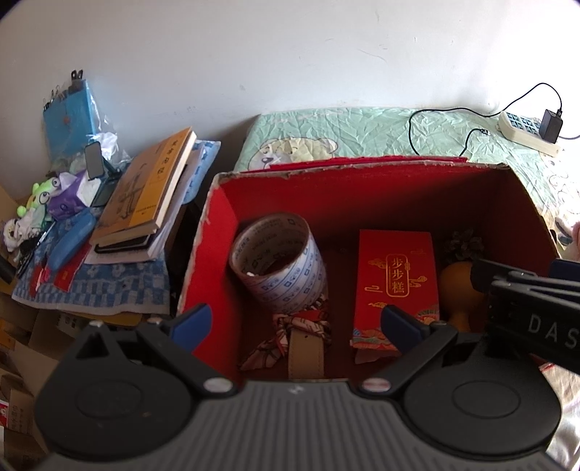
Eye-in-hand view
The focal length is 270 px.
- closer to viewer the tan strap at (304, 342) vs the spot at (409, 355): the spot at (409, 355)
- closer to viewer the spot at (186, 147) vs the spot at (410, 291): the spot at (410, 291)
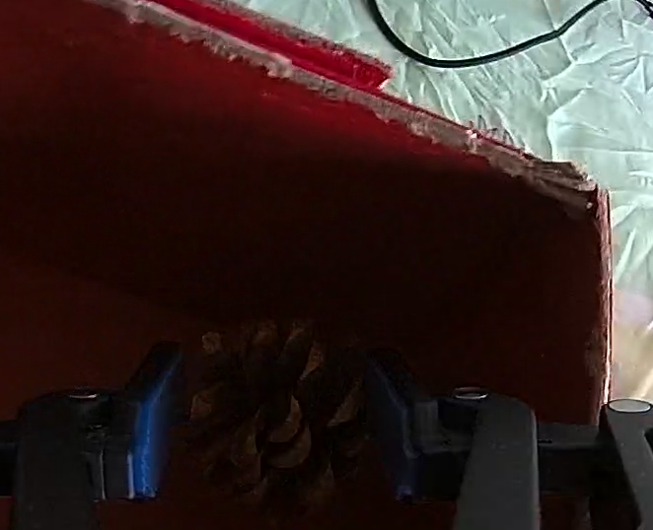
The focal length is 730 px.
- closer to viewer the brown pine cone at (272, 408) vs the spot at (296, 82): the spot at (296, 82)
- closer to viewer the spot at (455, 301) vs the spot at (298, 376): the spot at (298, 376)
